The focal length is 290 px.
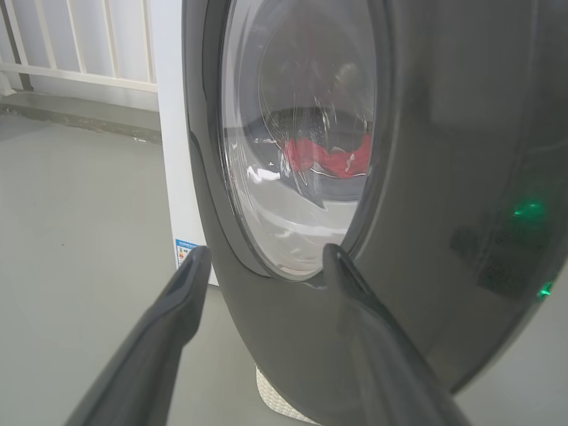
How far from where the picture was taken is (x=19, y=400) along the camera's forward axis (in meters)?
0.429

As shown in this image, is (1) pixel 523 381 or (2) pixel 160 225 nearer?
(1) pixel 523 381

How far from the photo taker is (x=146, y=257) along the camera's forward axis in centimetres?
73.3

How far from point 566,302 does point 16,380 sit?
1.287 metres

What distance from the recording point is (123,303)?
61.4cm

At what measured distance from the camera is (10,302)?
56.5 cm

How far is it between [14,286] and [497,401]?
103.6 centimetres

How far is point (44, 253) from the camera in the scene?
691 mm

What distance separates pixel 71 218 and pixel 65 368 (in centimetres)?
48.9

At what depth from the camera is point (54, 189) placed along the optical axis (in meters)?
0.918

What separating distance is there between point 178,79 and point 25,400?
1.889ft

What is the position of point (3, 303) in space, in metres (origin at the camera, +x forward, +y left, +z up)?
(0.562, 0.606, -0.197)

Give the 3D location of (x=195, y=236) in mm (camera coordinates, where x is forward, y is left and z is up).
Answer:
(593, 186, -51)

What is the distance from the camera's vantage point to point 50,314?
56.0 cm

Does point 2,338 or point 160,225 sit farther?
point 160,225

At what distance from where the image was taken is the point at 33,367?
18.64 inches

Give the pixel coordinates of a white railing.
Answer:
(77, 76)

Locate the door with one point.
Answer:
(449, 148)
